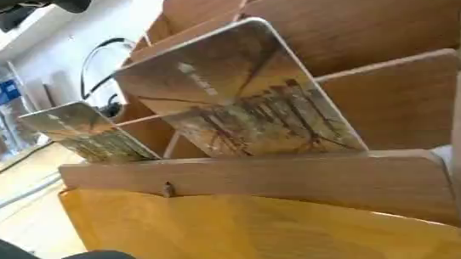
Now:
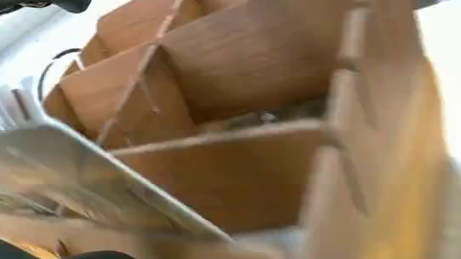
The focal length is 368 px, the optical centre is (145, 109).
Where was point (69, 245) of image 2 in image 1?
[177, 186]
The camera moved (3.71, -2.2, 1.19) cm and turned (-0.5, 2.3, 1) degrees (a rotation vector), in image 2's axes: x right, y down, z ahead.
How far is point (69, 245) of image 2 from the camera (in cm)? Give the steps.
Same point in image 1: (177, 186)
Lens distortion: small
Without the rotation = (177, 186) rotated by (0.5, -2.3, -1) degrees = (163, 182)
Shift in x = 163 - 69 = 94 px
Pixels from centre = 163 - 145 = 18 px
Depth = (focal length * move right - pixels from centre * move ahead) / shift = (368 * 3.71 - 18 * 1.19) / 94 = (1365.28 - 21.42) / 94 = 1343.86 / 94 = 14.3 cm
